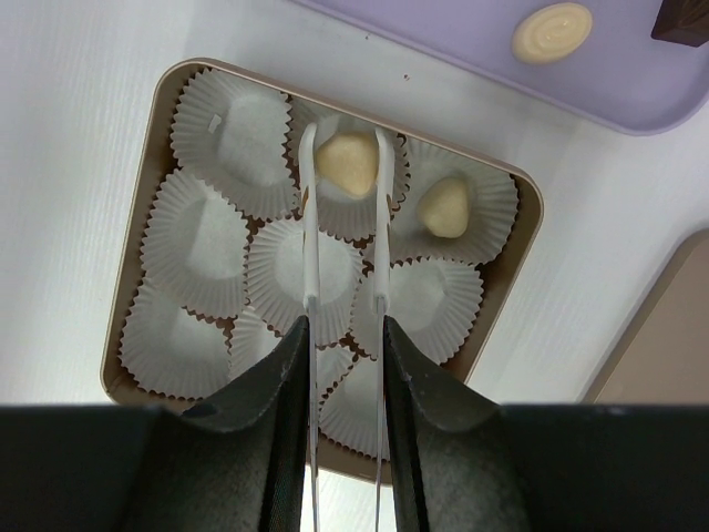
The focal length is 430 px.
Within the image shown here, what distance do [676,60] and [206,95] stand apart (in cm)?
24.7

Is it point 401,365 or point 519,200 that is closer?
point 401,365

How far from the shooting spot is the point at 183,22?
0.752 ft

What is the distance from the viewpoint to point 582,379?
0.285 metres

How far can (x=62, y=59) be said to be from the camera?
235mm

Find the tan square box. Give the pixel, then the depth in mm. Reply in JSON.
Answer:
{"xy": [525, 228], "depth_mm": 210}

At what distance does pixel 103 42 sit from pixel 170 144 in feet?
0.250

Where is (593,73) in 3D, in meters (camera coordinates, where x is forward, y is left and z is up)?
(0.230, -0.129, 0.104)

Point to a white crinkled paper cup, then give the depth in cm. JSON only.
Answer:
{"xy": [352, 216], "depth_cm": 23.2}

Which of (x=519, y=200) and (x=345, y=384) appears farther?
(x=345, y=384)

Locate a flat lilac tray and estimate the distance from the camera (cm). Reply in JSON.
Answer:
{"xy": [443, 45], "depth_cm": 22.8}

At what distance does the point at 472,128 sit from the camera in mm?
242

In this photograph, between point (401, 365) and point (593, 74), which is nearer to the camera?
point (401, 365)

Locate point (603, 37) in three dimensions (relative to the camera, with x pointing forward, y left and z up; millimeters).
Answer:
(225, -132, 121)

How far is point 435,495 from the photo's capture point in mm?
60

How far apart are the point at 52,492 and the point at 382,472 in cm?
25.2

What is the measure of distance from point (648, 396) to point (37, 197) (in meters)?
0.407

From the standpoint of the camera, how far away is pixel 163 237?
0.239 metres

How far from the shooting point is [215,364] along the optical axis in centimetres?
26.0

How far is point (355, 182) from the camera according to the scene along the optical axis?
202 mm
